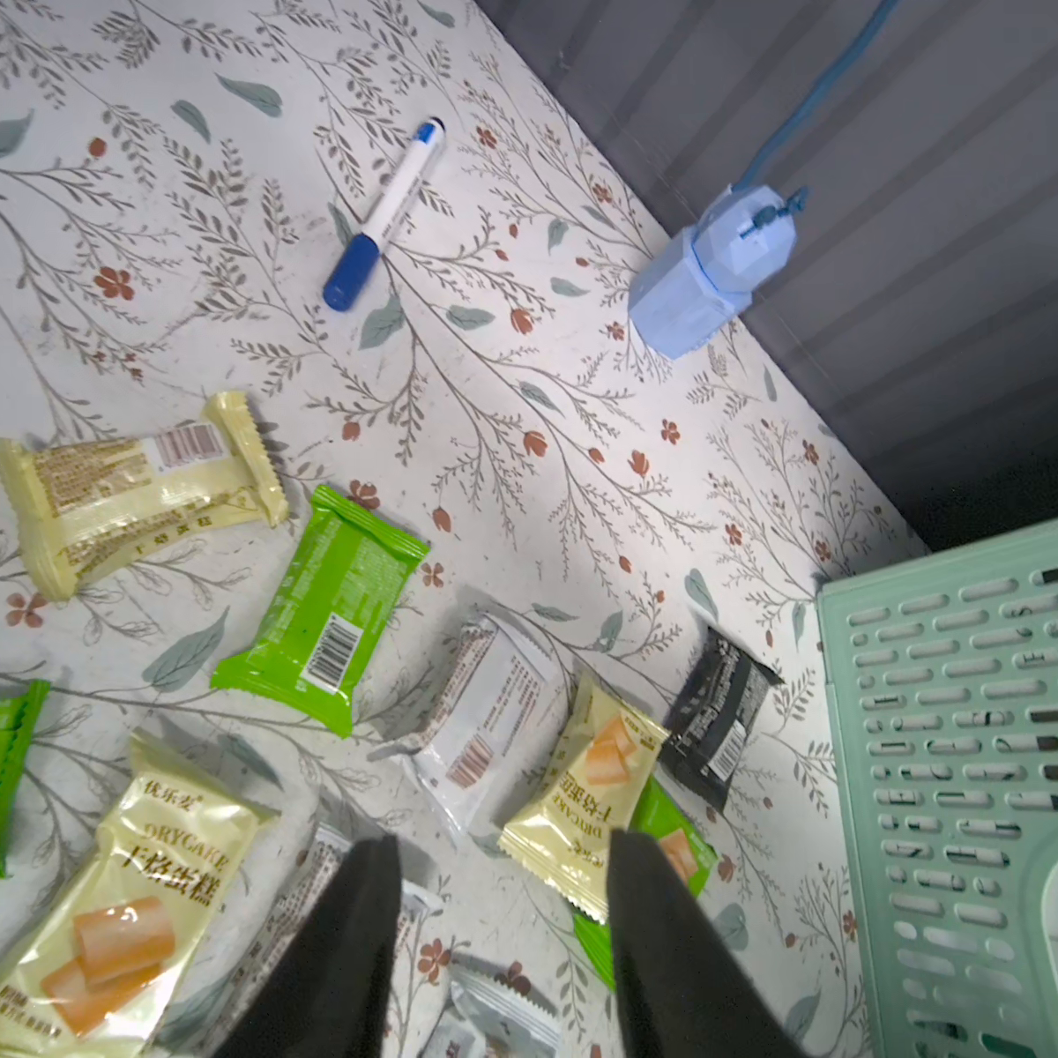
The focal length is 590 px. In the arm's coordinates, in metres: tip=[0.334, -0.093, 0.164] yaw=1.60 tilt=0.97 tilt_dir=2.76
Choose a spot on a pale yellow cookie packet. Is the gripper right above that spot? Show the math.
Pale yellow cookie packet: pixel (105, 501)
Where the gripper would land: (285, 824)
Gap right in the picture ≈ -0.076 m
Gap up in the picture ≈ 0.096 m
Picture right, in the arm's axes = (cos(yaw), sin(yaw)) = (cos(1.60), sin(1.60)) = (-0.029, 1.000)
Picture up, in the arm's axes = (-sin(yaw), cos(yaw)) = (-1.000, -0.029)
Move = gap right × picture right + gap up × picture up = -0.076 × (-0.029, 1.000) + 0.096 × (-1.000, -0.029) = (-0.094, -0.079) m
Goal = tip + move = (0.334, -0.093) + (-0.094, -0.079) = (0.240, -0.172) m
Distance to move = √((-0.094)² + (-0.079)²) = 0.123 m
Lined up (within 0.02 m)? 0.123 ≥ 0.02, so no
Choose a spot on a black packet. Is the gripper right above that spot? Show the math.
Black packet: pixel (711, 718)
Where the gripper would land: (285, 824)
Gap right in the picture ≈ 0.202 m
Gap up in the picture ≈ 0.042 m
Picture right, in the arm's axes = (cos(yaw), sin(yaw)) = (cos(1.60), sin(1.60)) = (-0.029, 1.000)
Picture up, in the arm's axes = (-sin(yaw), cos(yaw)) = (-1.000, -0.029)
Move = gap right × picture right + gap up × picture up = 0.202 × (-0.029, 1.000) + 0.042 × (-1.000, -0.029) = (-0.048, 0.201) m
Goal = tip + move = (0.334, -0.093) + (-0.048, 0.201) = (0.286, 0.108) m
Distance to move = √((-0.048)² + 0.201²) = 0.207 m
Lined up (within 0.02 m)? 0.207 ≥ 0.02, so no
